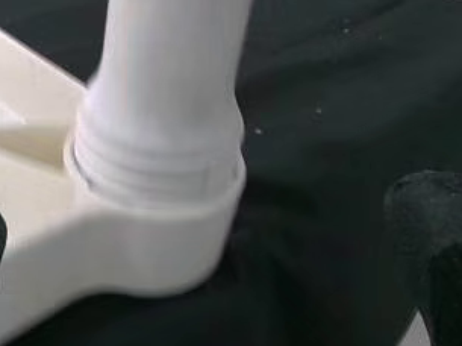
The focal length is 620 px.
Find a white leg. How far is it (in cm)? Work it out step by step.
Location: (159, 120)
Endpoints: (108, 16), (245, 31)
Apparent size = √((245 - 108)² + (31 - 16)²) = 138 px
Actual size ≈ 4.1 cm
Distance = focal length · actual size / apparent size = 620 · 4.1 / 138 = 18.4 cm
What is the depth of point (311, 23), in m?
0.44
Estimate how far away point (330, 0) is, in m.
0.48
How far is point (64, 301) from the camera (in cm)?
19.8
